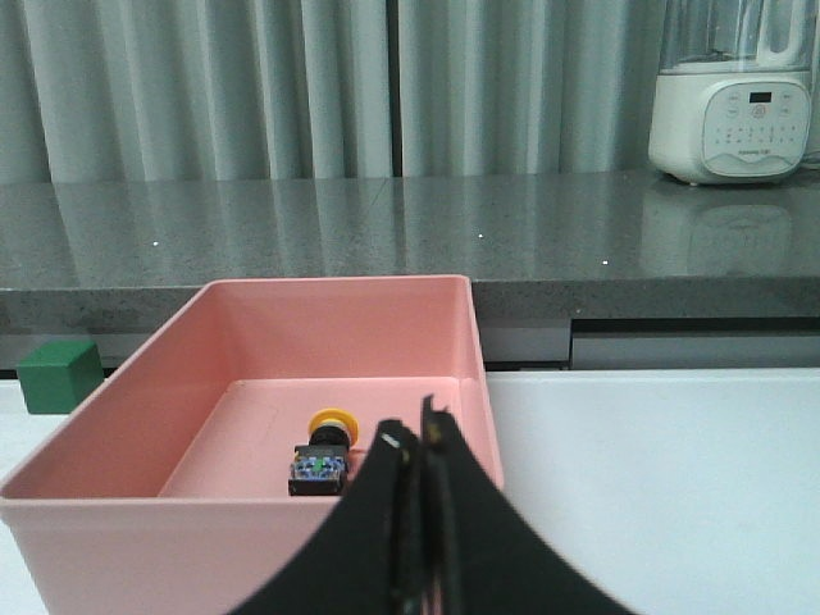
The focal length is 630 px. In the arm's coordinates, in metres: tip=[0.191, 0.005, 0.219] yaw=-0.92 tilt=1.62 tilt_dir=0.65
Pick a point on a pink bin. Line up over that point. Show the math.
Pink bin: at (151, 506)
Spot straight below the gripper: below the image
Error right in the image: about -0.126 m
Error up in the image: about 0.140 m
Image right, in the arm's axes = (cos(yaw), sin(yaw)) = (cos(-0.92), sin(-0.92)) = (0.606, -0.796)
Image up, in the arm's axes = (-sin(yaw), cos(yaw)) = (0.796, 0.606)
Move = error right * image right + error up * image up = -0.126 * (0.606, -0.796) + 0.140 * (0.796, 0.606) = (0.035, 0.185) m
Target = tip + move = (0.191, 0.005) + (0.035, 0.185) = (0.226, 0.190) m
Length of the move = sqrt(0.035^2 + 0.185^2) = 0.188 m
Lined up to begin with (within 0.02 m)? 0.188 >= 0.02, so no
